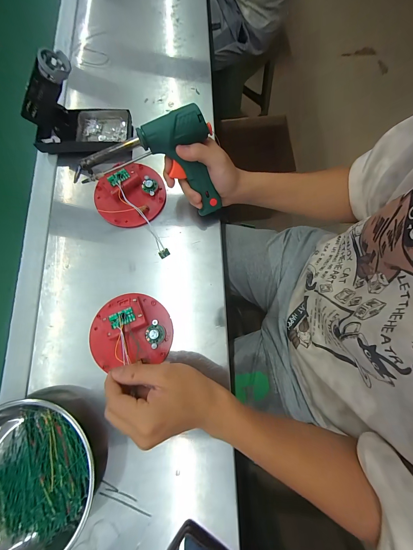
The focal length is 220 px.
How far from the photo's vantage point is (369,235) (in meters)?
0.297

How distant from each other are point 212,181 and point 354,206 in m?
0.236

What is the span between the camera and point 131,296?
1.142 feet

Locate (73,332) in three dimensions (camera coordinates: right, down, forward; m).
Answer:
(-0.206, 0.089, 0.342)

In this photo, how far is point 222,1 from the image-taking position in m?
0.732

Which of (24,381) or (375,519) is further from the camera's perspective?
(24,381)

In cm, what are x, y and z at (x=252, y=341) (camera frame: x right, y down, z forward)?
(10.7, 15.3, 50.8)

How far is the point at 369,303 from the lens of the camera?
0.888 feet

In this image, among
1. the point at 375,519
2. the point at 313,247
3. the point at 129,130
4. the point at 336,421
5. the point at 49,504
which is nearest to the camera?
the point at 375,519

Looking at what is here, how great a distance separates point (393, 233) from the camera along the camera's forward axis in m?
0.256

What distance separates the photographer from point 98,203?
390 mm

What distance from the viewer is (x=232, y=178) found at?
1.076 ft

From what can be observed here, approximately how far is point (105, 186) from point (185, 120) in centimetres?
18.4

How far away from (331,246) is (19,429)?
1.873 ft

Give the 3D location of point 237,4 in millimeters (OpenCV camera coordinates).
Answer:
(97, -851, 691)

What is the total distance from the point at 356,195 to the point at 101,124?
0.472m

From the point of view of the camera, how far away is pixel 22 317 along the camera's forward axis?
352 millimetres

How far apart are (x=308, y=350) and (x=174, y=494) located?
28.1 cm

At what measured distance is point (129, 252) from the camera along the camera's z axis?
0.369 meters

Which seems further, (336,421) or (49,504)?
(336,421)

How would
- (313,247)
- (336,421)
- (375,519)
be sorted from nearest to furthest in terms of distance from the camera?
(375,519)
(336,421)
(313,247)

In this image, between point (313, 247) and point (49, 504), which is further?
point (313, 247)

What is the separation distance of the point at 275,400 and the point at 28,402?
398 mm
